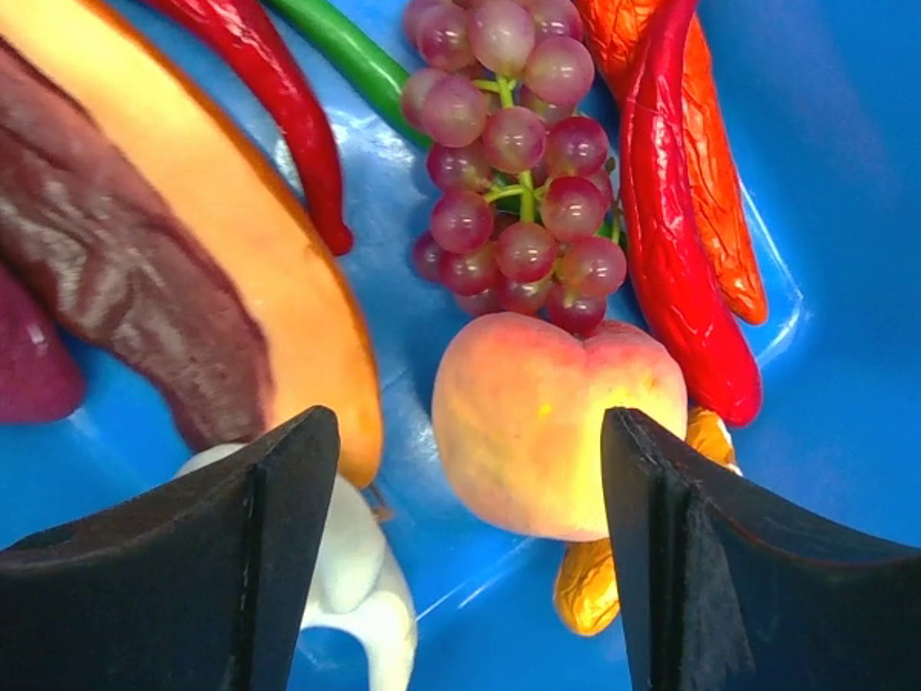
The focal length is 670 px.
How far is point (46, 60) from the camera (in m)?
0.171
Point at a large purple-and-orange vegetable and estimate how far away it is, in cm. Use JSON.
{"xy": [85, 243], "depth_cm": 18.7}
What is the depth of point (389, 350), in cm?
23.4
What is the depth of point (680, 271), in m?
0.206
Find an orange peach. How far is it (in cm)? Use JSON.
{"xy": [551, 415], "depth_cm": 18.0}
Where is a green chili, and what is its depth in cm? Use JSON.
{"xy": [336, 36], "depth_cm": 19.5}
